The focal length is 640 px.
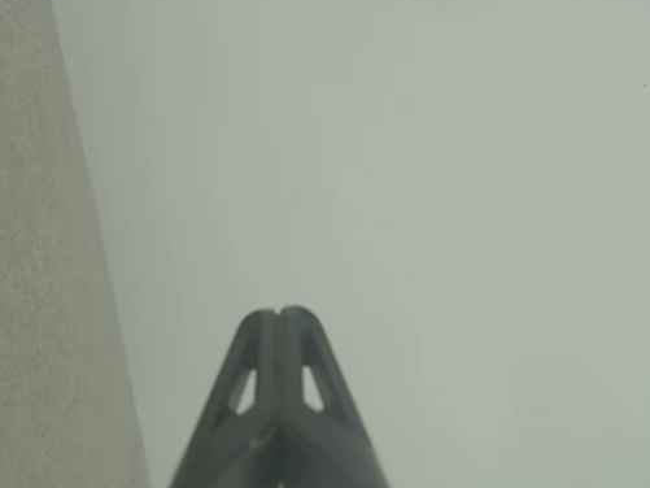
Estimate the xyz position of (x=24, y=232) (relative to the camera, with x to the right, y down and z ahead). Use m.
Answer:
(-0.143, -0.005, 0.299)

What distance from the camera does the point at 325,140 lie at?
626 millimetres

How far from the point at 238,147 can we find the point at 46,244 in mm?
320

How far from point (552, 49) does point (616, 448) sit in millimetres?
551

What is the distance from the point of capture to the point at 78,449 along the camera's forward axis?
353 mm

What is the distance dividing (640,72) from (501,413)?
0.442 meters

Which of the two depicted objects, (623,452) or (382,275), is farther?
(623,452)

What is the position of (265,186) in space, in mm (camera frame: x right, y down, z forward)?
(-61, -58, 647)

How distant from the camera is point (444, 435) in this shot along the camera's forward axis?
83.7 centimetres

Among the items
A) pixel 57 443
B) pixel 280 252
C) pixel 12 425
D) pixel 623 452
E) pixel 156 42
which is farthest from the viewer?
pixel 623 452

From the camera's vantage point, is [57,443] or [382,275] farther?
[382,275]

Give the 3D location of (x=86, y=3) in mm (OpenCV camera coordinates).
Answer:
(-207, -209, 555)

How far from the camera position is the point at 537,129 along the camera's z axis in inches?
24.89

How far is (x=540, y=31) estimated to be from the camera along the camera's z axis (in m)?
0.586

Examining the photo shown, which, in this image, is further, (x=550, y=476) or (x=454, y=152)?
(x=550, y=476)

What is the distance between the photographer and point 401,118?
24.38 inches

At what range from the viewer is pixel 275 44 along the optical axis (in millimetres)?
580

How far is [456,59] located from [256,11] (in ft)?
0.608

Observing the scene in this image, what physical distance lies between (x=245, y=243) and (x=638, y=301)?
0.458 meters

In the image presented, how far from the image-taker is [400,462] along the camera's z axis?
2.781 feet

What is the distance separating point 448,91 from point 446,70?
20mm

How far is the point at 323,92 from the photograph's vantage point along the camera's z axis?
1.975 ft

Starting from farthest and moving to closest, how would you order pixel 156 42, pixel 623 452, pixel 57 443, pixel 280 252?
pixel 623 452 > pixel 280 252 > pixel 156 42 > pixel 57 443
